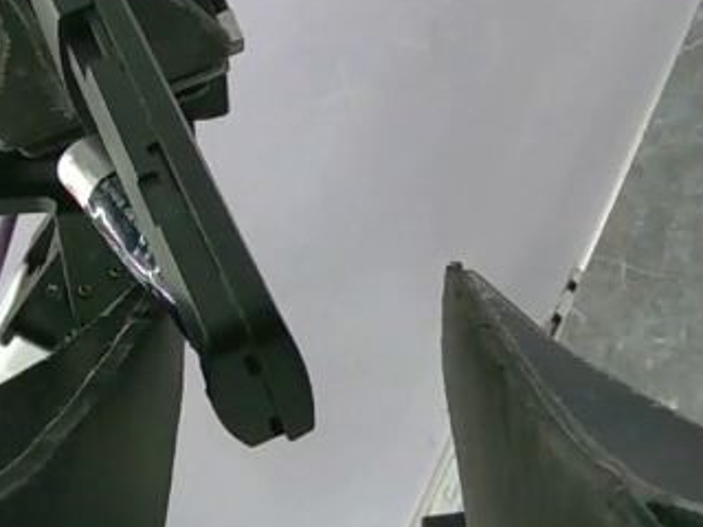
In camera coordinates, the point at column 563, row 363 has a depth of 106 millimetres.
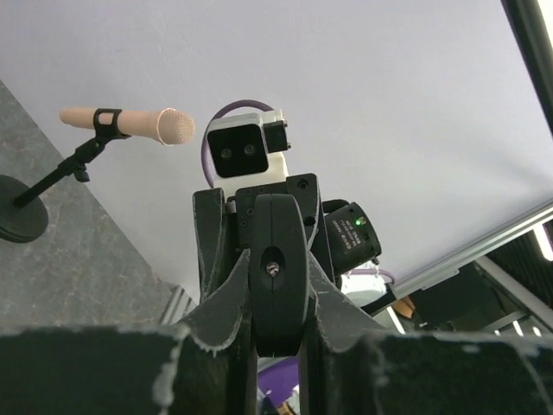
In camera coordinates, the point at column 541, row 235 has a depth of 3505 millimetres.
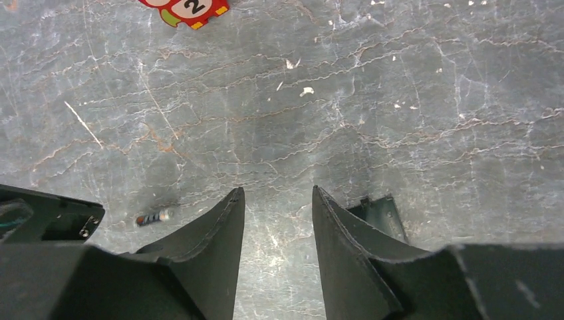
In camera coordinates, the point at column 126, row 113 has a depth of 272 millimetres.
